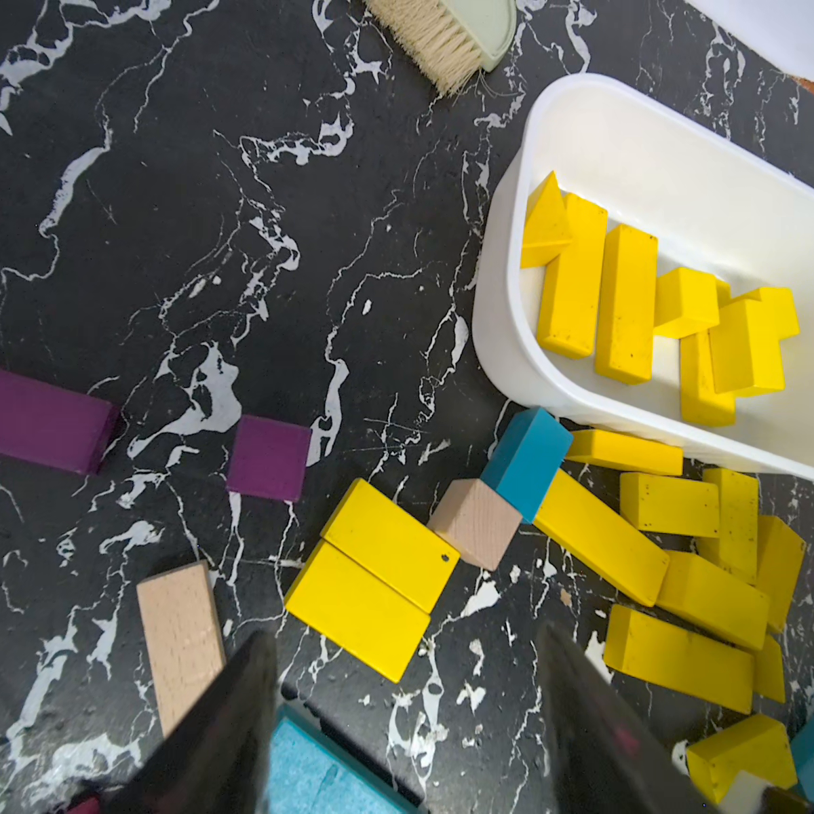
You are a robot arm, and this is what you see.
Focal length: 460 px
### From the camera's own point of view, is the ridged yellow block seen at 572,283 toward its left or right?
right

### Where, right or left, would the ridged yellow block seen at 572,283 be in a top-bottom flipped copy of the picture?
right

### If a curtain were drawn across the photo starting from the right edge, would the white tub seen at 739,222 be hidden before the centre is?
yes

### To get rid of the part of the white tub seen at 739,222 with a single half-width crop, which side should I cut away, right or left?
right

